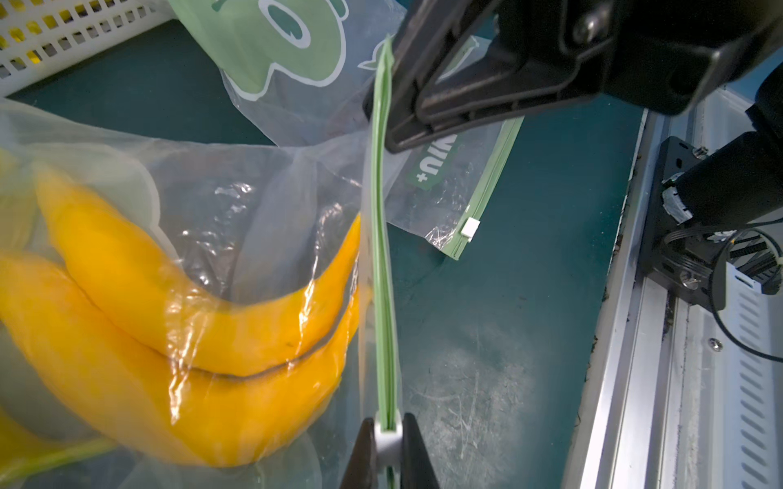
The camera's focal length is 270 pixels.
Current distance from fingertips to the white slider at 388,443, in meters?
0.015
